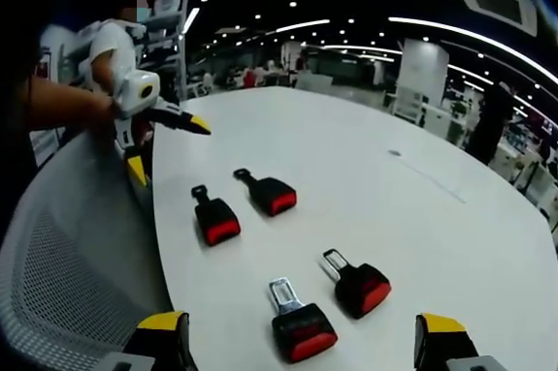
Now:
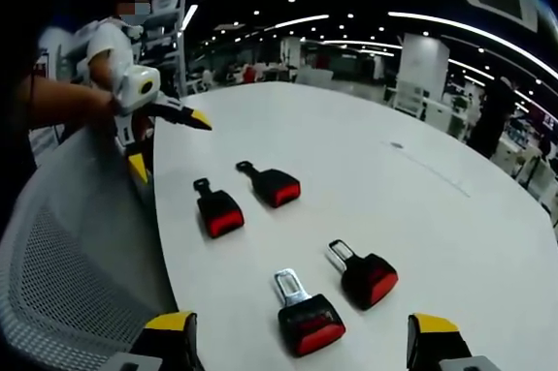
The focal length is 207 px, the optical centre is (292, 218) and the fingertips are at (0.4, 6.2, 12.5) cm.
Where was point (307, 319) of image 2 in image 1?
[300, 327]
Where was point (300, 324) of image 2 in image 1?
[293, 331]
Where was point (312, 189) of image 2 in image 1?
[309, 197]
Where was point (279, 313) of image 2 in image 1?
[273, 321]
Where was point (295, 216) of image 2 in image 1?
[291, 224]
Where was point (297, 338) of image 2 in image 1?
[290, 345]
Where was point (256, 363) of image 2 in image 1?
[251, 369]
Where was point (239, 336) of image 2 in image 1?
[234, 343]
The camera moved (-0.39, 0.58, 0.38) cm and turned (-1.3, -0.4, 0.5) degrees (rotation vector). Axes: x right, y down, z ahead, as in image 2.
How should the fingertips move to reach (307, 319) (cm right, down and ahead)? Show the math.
Same point in image 1: (300, 327)
Lens distortion: too large to triangulate
Depth by eye ~ 16.4 cm
Right of the camera ~ 1.3 cm
Down from the camera ~ 8.9 cm
Offset = (right, down, depth) - fingertips = (1.3, 8.9, 16.4) - (0.4, 6.2, 12.5) = (0.9, 2.7, 3.9) cm
Between the fingers? no
